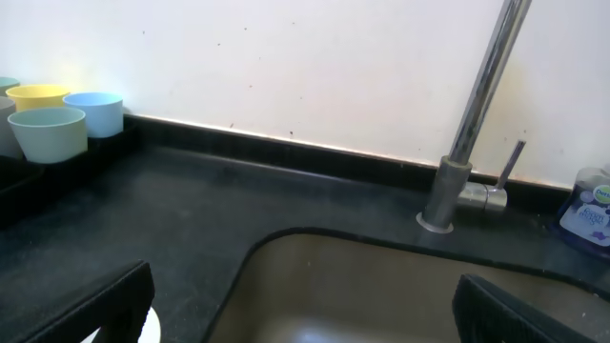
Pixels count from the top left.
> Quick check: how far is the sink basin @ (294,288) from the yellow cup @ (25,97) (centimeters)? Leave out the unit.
46.2
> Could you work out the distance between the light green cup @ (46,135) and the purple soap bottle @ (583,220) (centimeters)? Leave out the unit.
67.3
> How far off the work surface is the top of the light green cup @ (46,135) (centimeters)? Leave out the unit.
8.6
